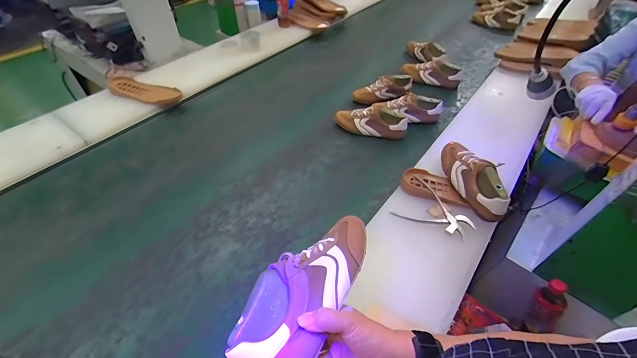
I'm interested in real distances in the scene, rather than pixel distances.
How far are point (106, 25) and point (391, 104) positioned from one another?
1201 millimetres

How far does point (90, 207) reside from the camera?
2.693 ft

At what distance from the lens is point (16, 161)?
0.895m

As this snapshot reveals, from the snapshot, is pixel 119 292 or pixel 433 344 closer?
pixel 433 344

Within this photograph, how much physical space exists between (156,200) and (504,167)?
5.004 ft

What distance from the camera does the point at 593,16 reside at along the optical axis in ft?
4.713

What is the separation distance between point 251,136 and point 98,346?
64.4cm

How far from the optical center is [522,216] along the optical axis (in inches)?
34.55

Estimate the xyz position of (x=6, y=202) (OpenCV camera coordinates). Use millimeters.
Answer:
(-829, 63, 800)

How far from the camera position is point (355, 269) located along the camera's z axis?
411 mm

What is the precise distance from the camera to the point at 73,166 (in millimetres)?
906

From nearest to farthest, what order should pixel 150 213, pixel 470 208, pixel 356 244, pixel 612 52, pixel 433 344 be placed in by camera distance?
pixel 433 344, pixel 356 244, pixel 470 208, pixel 150 213, pixel 612 52

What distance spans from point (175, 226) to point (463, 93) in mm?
1212

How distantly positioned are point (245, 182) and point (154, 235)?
26.9cm

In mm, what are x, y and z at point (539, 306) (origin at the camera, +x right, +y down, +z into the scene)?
(525, 303, 717)

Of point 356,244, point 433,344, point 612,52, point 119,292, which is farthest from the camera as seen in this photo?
point 612,52

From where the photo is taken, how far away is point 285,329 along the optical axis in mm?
335

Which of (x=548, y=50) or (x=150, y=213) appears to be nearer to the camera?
(x=150, y=213)

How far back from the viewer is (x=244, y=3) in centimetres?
171.9

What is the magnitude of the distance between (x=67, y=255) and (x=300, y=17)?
1.514m

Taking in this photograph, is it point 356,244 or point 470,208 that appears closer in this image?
point 356,244

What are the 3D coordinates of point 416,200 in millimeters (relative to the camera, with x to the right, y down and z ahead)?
(251, 55, 775)

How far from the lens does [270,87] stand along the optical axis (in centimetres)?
120.4
